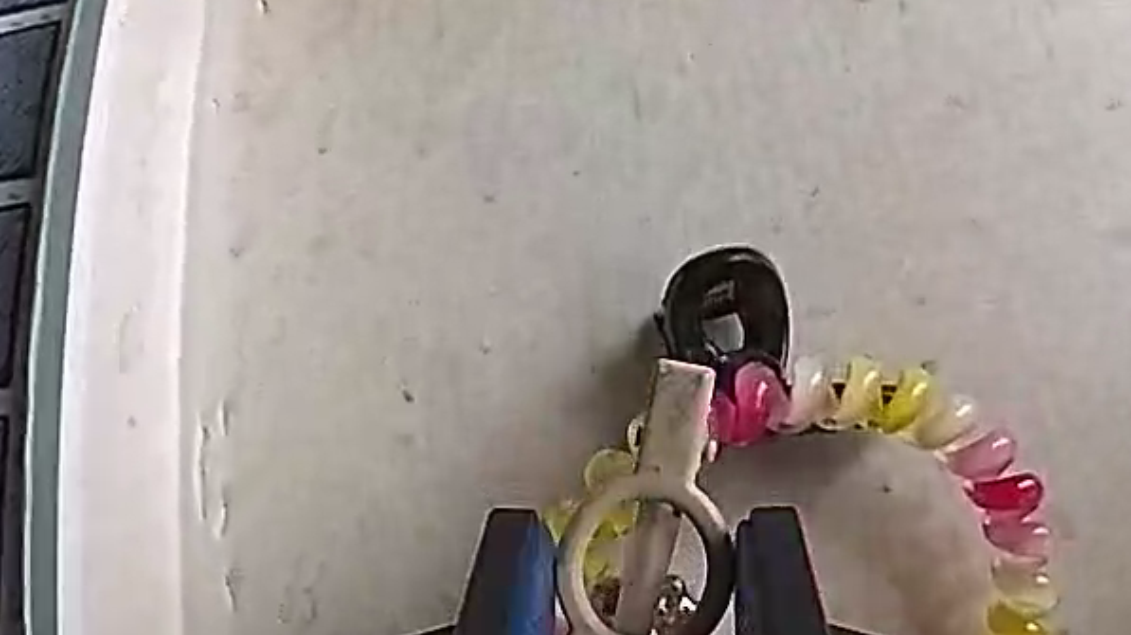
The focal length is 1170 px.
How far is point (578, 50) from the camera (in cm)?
19.2
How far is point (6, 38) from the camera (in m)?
0.205
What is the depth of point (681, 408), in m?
0.136
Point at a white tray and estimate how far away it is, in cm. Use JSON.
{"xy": [1048, 21], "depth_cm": 19.1}
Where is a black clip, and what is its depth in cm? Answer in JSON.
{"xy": [732, 294], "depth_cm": 15.2}
